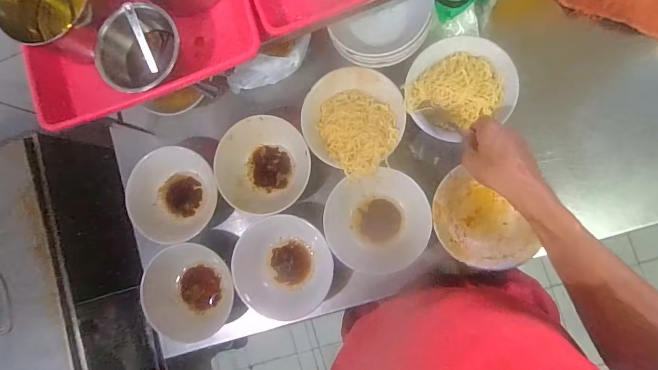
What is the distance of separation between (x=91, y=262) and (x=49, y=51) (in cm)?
43.1

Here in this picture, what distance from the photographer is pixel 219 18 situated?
504mm

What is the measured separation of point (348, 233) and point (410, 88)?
24.6 cm

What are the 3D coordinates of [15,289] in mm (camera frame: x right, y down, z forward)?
(-608, 203, 713)

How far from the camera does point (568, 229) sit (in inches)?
14.65

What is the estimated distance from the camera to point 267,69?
23.32 inches

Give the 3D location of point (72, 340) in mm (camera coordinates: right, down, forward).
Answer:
(-495, 300, 708)

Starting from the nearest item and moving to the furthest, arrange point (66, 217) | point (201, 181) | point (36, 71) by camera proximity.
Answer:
point (36, 71) → point (201, 181) → point (66, 217)

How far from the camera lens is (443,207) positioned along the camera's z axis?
54.2 centimetres

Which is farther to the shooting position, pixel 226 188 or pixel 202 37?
pixel 226 188

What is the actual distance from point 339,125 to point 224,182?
212 millimetres

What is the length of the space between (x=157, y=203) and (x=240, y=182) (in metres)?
0.15

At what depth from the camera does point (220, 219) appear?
63.8cm

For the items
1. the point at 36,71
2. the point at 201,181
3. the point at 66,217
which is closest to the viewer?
the point at 36,71

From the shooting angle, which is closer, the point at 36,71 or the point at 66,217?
the point at 36,71

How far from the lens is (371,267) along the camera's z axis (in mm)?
589

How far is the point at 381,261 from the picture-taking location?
587 millimetres

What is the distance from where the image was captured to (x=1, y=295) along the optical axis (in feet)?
2.32

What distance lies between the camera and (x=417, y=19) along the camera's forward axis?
21.78 inches

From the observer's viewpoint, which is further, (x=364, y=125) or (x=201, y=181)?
(x=201, y=181)

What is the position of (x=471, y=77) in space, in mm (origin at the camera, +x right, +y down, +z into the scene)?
(210, -158, 539)

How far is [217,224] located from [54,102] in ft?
0.94

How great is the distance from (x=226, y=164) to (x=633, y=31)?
65.5 cm
